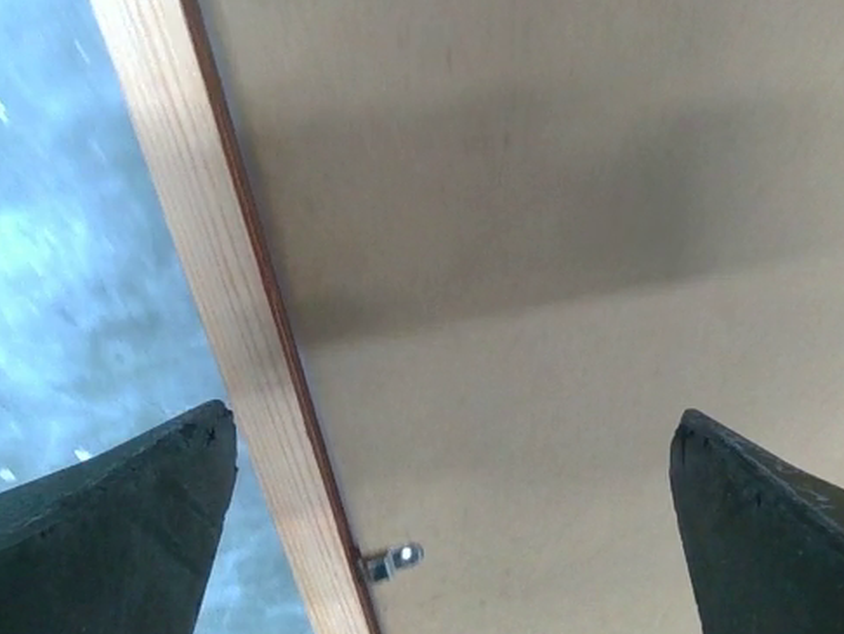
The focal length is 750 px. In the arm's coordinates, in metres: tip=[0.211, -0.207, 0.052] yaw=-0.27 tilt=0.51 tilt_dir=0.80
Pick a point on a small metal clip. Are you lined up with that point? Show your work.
Small metal clip: at (395, 560)
Where the gripper would land: (414, 330)
Offset right in the picture ≈ -0.008 m
Offset up in the picture ≈ -0.076 m
Picture right, in the arm's axes = (cos(yaw), sin(yaw)) = (cos(-0.27), sin(-0.27)) = (0.964, -0.267)
Picture up, in the arm's axes = (-sin(yaw), cos(yaw)) = (0.267, 0.964)
Move = offset right * picture right + offset up * picture up = -0.008 * (0.964, -0.267) + (-0.076) * (0.267, 0.964) = (-0.028, -0.071) m
Target = tip + move = (0.211, -0.207) + (-0.028, -0.071) = (0.183, -0.278) m
Length of the move = sqrt((-0.028)^2 + (-0.071)^2) = 0.076 m
Lined up (within 0.02 m)? 0.076 >= 0.02, so no
